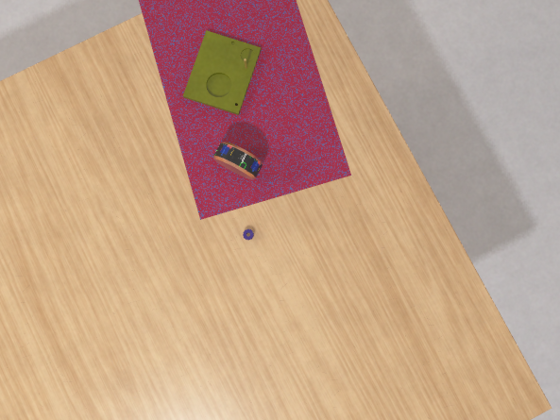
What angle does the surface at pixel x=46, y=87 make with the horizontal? 0°
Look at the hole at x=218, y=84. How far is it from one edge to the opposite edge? 5 cm
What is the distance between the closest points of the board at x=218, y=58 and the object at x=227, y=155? 7 cm
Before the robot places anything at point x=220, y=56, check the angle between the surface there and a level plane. 0°
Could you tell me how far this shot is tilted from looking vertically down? 5°
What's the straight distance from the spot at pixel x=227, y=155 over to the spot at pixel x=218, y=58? 21 cm
